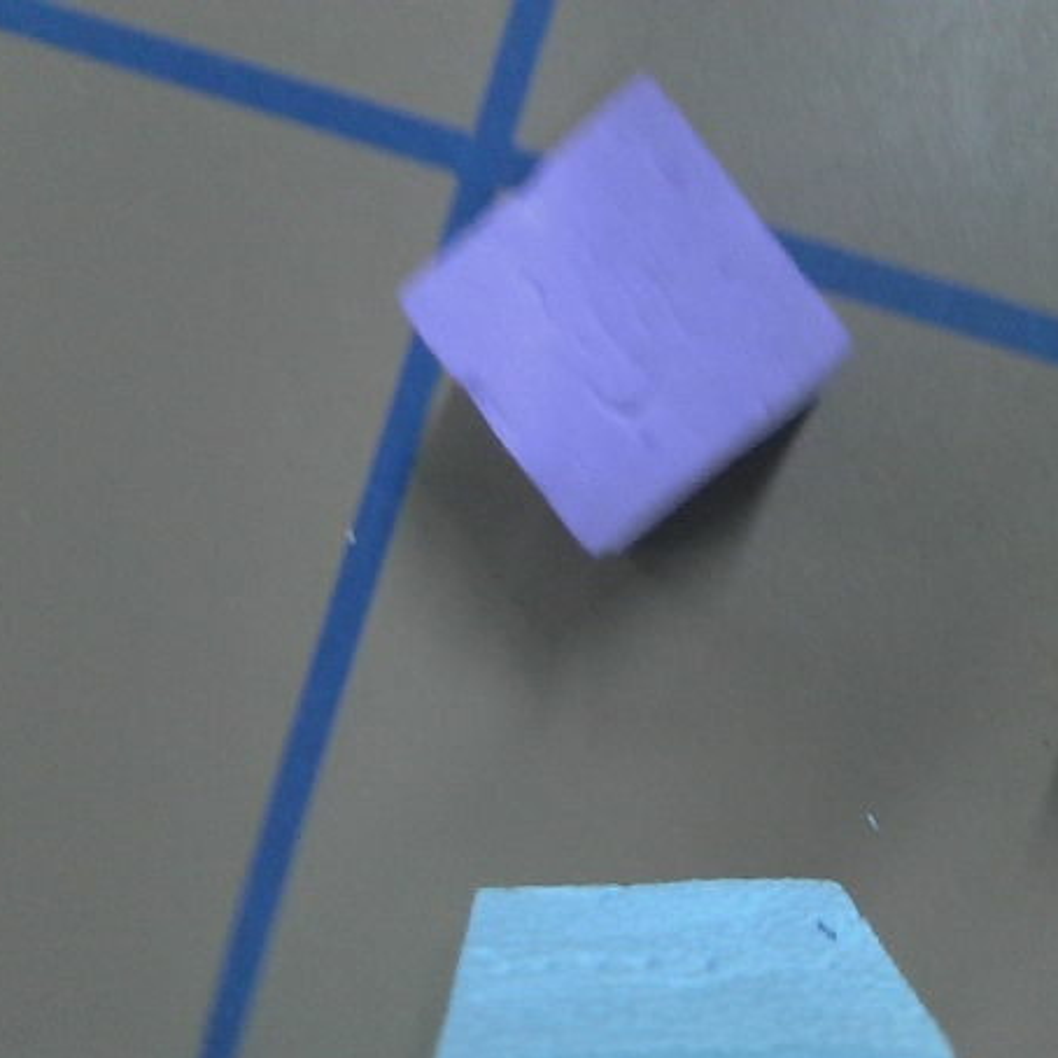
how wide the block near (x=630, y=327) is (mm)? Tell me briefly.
The estimated width of the block near (x=630, y=327) is 62 millimetres.
